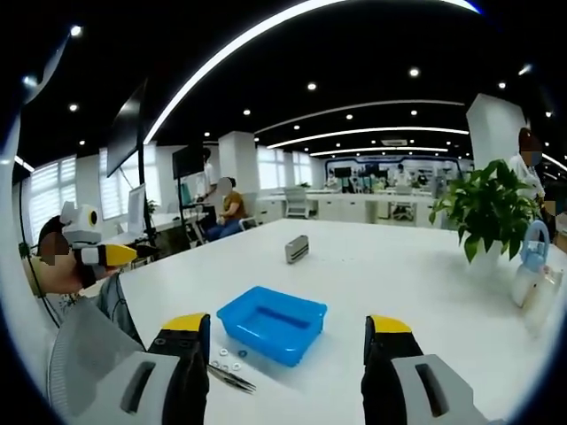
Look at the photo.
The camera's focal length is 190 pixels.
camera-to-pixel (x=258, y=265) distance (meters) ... 0.6
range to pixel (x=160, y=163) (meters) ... 3.5
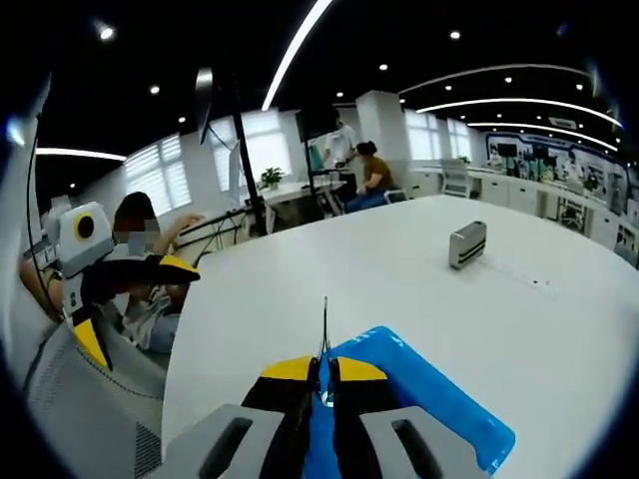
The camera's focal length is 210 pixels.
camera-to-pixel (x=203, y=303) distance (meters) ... 0.4
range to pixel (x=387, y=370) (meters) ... 0.2
